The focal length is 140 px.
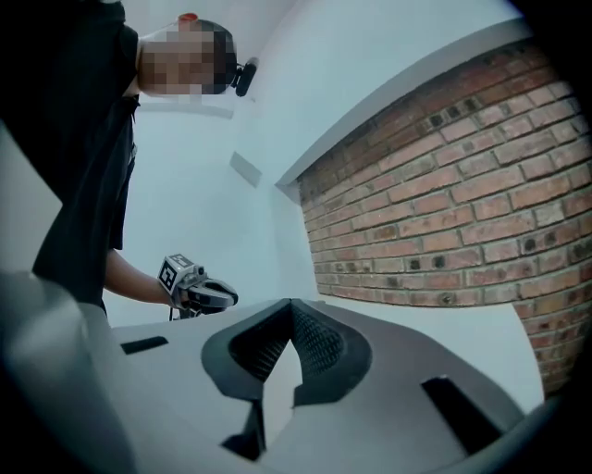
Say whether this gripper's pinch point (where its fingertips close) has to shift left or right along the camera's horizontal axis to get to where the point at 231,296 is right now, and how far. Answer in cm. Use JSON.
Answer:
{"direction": "left", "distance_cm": 12.3}

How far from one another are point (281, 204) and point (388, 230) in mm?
557

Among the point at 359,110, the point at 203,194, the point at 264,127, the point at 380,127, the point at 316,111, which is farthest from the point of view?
the point at 264,127

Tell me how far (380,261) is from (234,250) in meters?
0.701

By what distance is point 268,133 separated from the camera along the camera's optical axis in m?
0.779

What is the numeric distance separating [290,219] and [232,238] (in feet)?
1.129

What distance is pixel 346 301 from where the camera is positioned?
1.855ft

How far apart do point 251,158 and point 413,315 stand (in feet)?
3.367

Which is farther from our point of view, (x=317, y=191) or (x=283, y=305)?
(x=317, y=191)

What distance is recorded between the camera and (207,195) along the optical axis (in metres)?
0.717

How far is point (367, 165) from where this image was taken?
0.470 metres

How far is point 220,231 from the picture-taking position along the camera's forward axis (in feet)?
2.344

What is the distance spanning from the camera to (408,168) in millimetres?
350

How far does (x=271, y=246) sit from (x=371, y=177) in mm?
563

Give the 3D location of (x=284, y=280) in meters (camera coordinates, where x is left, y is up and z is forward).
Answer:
(0.046, -0.246, 0.698)

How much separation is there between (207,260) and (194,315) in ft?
1.503

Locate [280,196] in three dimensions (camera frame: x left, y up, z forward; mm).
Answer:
(73, 209, 793)

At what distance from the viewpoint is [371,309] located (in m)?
0.438

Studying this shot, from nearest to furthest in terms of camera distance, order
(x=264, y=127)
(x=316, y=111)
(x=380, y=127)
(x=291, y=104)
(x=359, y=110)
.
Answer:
(x=359, y=110) → (x=380, y=127) → (x=316, y=111) → (x=291, y=104) → (x=264, y=127)

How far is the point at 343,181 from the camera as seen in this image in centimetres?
57.3

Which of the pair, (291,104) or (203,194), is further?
(203,194)

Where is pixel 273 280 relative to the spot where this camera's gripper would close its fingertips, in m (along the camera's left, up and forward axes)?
(0.105, -0.214, 0.647)

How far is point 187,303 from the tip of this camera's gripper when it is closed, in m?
0.286

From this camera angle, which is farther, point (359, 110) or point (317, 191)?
point (317, 191)

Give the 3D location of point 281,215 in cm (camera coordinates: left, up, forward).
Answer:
(6.5, 9.7, 76.9)

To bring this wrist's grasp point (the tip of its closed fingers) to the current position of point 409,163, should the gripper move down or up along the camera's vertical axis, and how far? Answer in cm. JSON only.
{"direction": "up", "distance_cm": 27.6}

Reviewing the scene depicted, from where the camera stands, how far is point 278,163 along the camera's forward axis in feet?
2.322
